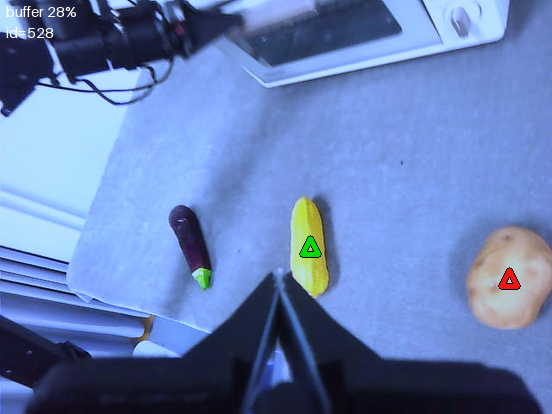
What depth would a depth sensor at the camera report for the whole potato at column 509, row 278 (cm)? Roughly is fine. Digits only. 33
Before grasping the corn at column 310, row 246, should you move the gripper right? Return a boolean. True
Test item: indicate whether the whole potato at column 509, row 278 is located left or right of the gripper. right
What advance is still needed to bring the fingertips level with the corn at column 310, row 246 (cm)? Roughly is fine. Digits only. 32
